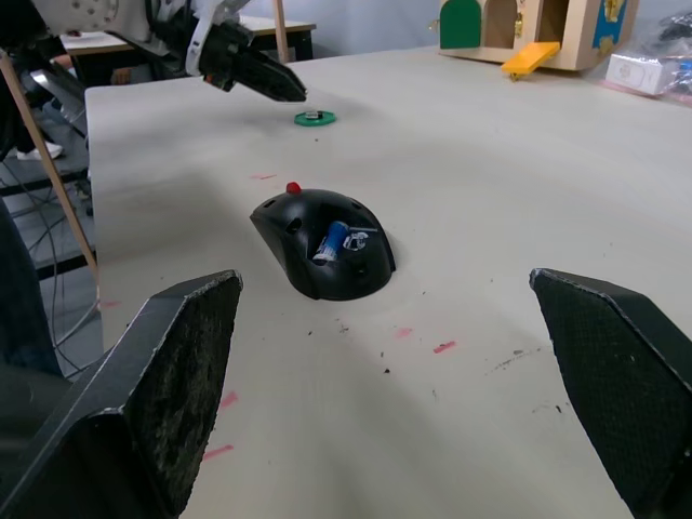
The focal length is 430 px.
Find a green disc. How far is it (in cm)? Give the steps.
Pixel: (318, 118)
Endpoints: (294, 118), (335, 118)
Size in the image = 335 - 294 = 41 px
Real size ≈ 4.6 cm
Distance = focal length * real size / size in the image = 430 * 4.6 / 41 = 48.2 cm
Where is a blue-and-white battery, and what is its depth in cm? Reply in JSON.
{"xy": [328, 251], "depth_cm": 21.8}
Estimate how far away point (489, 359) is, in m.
0.18
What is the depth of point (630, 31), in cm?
57.9
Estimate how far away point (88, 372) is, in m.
0.06
